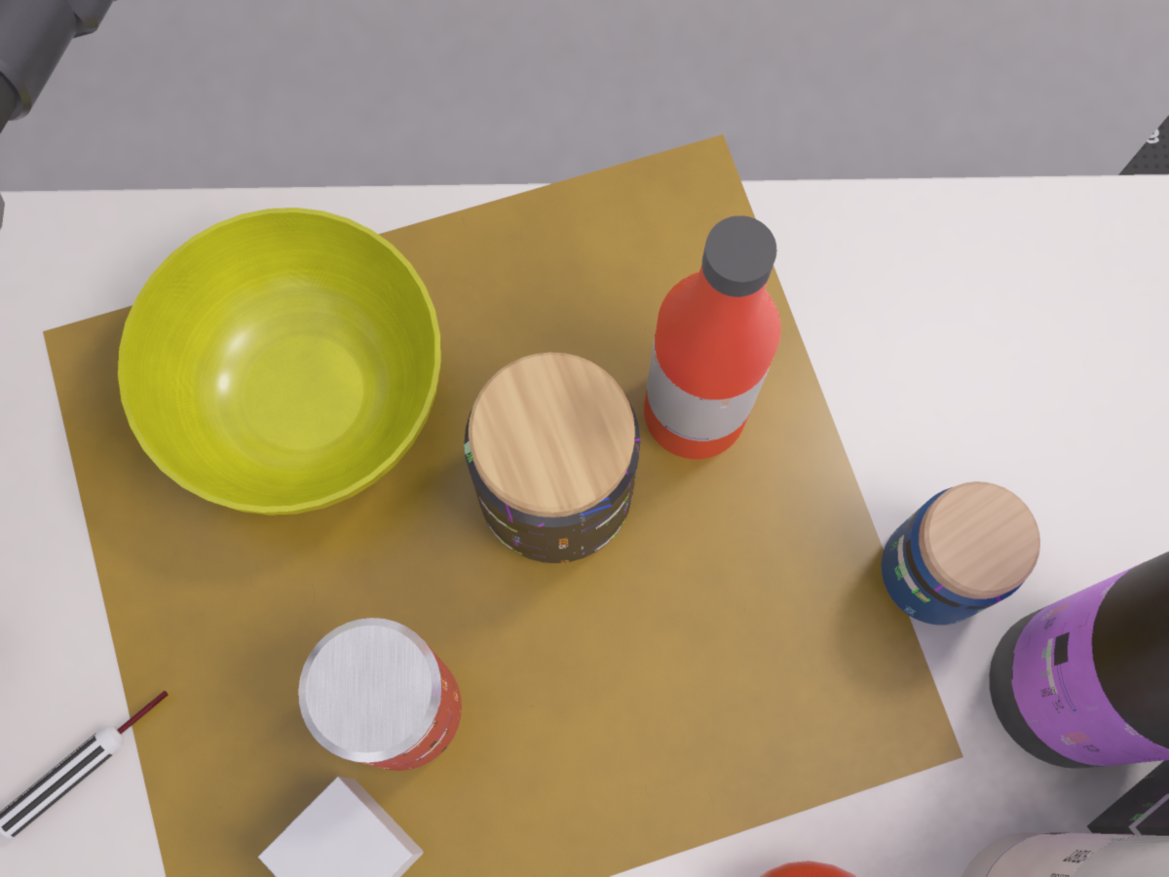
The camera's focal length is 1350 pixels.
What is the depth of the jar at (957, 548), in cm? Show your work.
True span ≈ 6.3 cm
Edge pixels: (931, 497), (988, 607)
Apparent span = √((988 − 931)² + (607 − 497)²) = 124 px
Distance from the camera = focal length × true span ÷ apparent span = 1350 × 6.3 ÷ 124 = 68.6 cm
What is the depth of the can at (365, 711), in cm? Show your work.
True span ≈ 6.4 cm
Edge pixels: (328, 749), (430, 647)
Apparent span = √((430 − 328)² + (749 − 647)²) = 144 px
Distance from the camera = focal length × true span ÷ apparent span = 1350 × 6.4 ÷ 144 = 60.0 cm
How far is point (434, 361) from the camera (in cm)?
72.3
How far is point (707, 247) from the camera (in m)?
0.563
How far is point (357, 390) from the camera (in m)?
0.784
